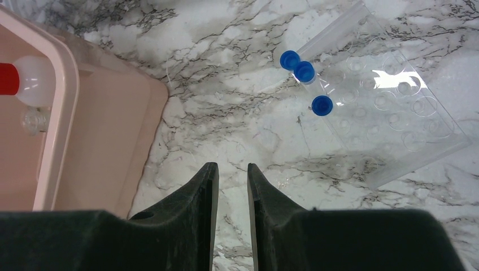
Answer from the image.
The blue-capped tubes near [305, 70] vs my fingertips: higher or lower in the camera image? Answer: Higher.
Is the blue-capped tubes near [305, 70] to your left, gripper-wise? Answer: No.
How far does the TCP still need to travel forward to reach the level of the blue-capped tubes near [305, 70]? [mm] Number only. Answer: 54
